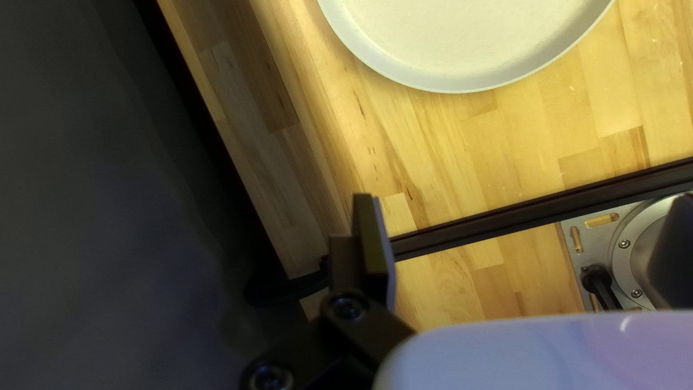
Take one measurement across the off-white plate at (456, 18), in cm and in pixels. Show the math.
Real size ~ 21.5 cm
Opposite edges: (328, 20), (598, 20)
Size in the image = 598 - 328 = 270 px
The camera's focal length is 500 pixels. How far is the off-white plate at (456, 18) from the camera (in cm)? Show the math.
Depth = focal length * real size / size in the image = 500 * 21.5 / 270 = 39.8 cm
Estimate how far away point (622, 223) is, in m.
0.455
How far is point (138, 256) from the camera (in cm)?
50.2
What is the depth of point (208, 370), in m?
0.548
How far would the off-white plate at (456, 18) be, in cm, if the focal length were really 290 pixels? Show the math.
Depth = focal length * real size / size in the image = 290 * 21.5 / 270 = 23.1 cm
